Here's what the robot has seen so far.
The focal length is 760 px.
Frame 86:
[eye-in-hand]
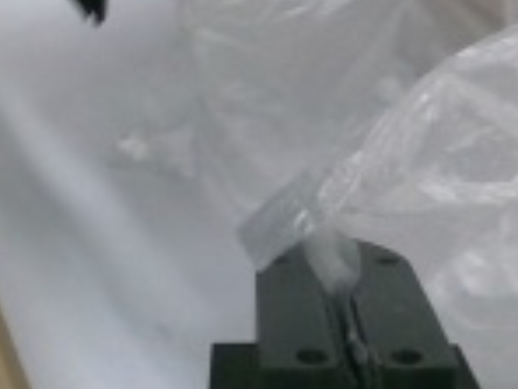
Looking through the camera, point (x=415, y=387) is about 7.3 centimeters away.
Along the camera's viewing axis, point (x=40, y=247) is 23.0 centimeters out.
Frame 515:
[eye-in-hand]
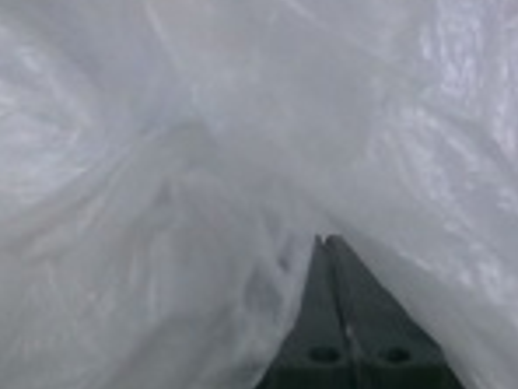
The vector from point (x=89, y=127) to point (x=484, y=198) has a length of 6.6 centimeters.
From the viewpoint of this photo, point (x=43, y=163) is 12.5 centimeters away.
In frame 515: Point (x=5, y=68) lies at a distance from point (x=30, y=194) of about 2.3 centimeters.
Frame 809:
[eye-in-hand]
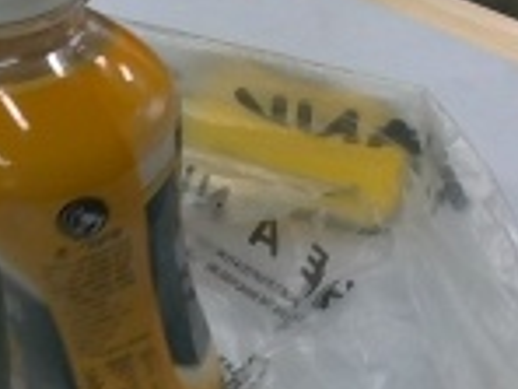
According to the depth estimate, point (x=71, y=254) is 15.9 centimeters from the camera.
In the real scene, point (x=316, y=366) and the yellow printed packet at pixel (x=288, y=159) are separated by 8.4 centimeters, point to point.
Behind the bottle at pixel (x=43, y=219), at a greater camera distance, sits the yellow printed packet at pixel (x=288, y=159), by 14.3 centimeters.
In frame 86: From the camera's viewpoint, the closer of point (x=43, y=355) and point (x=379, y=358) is point (x=379, y=358).
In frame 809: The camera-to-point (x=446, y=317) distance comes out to 25.4 centimeters.
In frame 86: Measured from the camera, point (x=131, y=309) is 20.8 centimeters away.
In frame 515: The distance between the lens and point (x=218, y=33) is 13.5 centimeters.
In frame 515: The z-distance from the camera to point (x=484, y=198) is 12.3 centimeters.
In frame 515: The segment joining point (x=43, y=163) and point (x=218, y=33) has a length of 3.8 centimeters.
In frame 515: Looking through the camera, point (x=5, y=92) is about 12.8 centimeters away.
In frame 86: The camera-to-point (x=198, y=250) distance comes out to 22.2 centimeters.
